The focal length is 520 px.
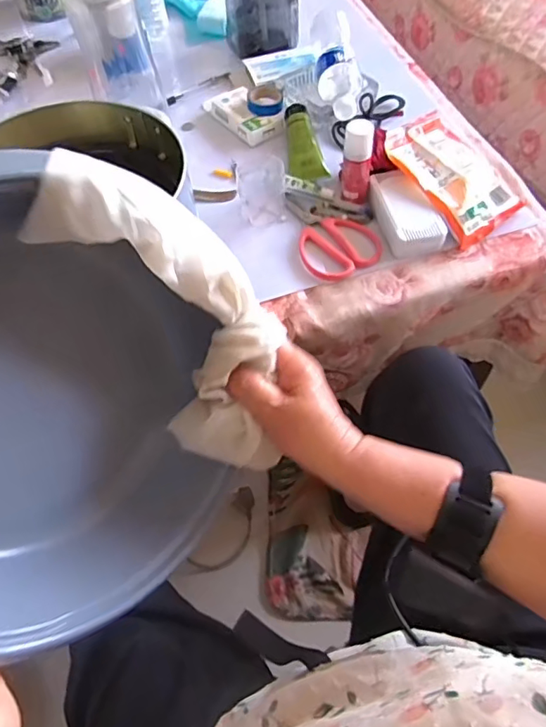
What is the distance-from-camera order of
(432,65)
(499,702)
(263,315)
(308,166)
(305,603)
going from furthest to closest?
(432,65) > (305,603) > (308,166) > (263,315) > (499,702)

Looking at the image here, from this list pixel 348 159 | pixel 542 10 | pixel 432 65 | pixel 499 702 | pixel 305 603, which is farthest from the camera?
pixel 432 65

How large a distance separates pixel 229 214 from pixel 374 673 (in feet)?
1.882

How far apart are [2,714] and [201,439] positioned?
0.649ft

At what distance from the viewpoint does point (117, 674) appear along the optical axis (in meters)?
0.522

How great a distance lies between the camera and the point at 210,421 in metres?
0.391

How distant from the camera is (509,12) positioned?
106.3 cm

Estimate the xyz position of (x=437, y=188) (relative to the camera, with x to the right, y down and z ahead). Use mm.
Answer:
(212, -226, 673)

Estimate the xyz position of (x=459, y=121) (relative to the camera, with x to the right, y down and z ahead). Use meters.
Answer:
(0.289, -0.375, 0.808)

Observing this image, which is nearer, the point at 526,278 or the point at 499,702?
the point at 499,702

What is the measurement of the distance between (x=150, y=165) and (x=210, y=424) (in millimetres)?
411

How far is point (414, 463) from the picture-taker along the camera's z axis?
0.367 metres

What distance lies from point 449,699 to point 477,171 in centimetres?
63.2

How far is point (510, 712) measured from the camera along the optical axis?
227mm

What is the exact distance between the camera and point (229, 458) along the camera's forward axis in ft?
1.289

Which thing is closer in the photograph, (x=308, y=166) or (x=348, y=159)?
(x=348, y=159)

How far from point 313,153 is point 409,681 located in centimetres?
65.6

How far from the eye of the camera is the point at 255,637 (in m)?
0.503

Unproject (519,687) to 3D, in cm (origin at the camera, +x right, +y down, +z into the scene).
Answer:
(11.2, 14.7, 23.8)

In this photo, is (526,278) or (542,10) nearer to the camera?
(526,278)

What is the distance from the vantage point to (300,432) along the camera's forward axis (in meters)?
0.378

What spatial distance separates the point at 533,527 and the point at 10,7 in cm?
145.6

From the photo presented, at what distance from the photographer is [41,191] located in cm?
27.2
